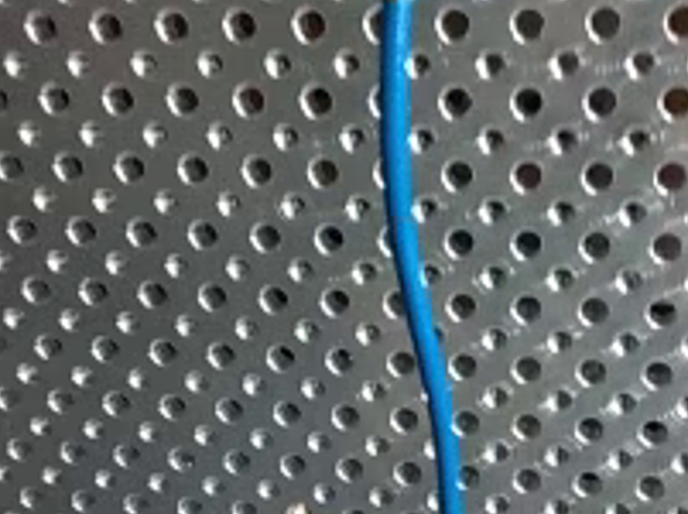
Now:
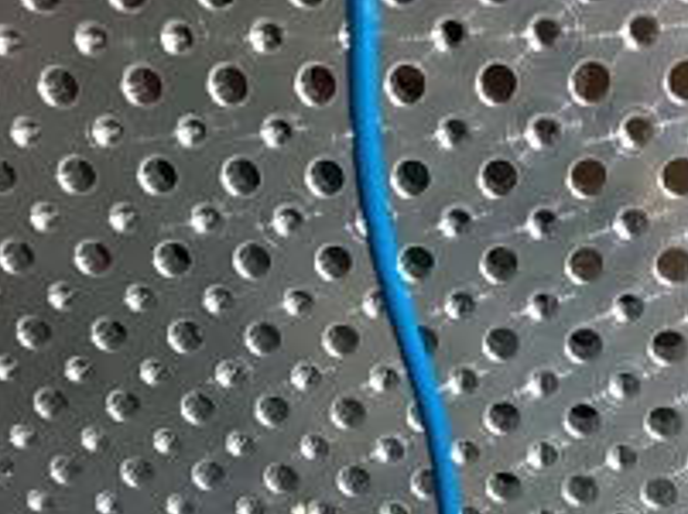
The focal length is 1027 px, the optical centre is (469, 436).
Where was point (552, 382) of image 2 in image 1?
[631, 401]
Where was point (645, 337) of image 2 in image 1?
out of view
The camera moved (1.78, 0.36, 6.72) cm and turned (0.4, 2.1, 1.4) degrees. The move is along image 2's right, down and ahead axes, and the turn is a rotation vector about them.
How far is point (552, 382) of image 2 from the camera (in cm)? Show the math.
Same point in image 1: (631, 401)
Lens distortion: small
Corrected for the turn = (631, 401) rotated by (-0.4, -2.1, -1.4) degrees = (592, 405)
Shift in x = 592 − 552 = 40 px
Pixels from centre = 592 − 469 = 123 px
Depth = (focal length × move right − pixels from centre × move ahead) / shift = (1027 × 1.78 − 123 × 6.72) / 40 = (1828.06 − 826.56) / 40 = 1001.5 / 40 = 25.0 cm
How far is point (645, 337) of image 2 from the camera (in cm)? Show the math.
Same point in image 1: out of view, so can't triangulate
Depth ≈ 24.6 cm
